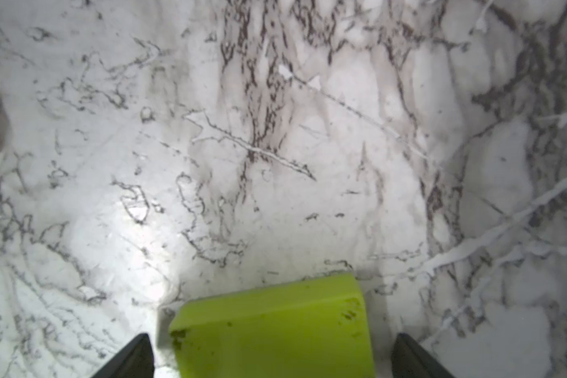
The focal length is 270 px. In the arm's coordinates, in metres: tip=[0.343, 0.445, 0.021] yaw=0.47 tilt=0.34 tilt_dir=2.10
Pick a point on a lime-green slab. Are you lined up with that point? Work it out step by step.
Lime-green slab: at (277, 342)
Spot straight below the gripper: (270, 350)
Gap right in the picture ≈ 0.003 m
Gap up in the picture ≈ 0.010 m
Picture right, in the arm's axes = (cos(yaw), sin(yaw)) = (cos(0.47), sin(0.47)) = (0.892, 0.453)
Picture up, in the arm's axes = (-sin(yaw), cos(yaw)) = (-0.453, 0.892)
Move = gap right * picture right + gap up * picture up = 0.003 * (0.892, 0.453) + 0.010 * (-0.453, 0.892) = (-0.002, 0.010) m
New position = tip + move = (0.343, 0.445) + (-0.002, 0.010) = (0.341, 0.455) m
Distance to move = sqrt((-0.002)^2 + 0.010^2) = 0.010 m
Lined up (within 0.02 m)? 0.010 < 0.02, so yes
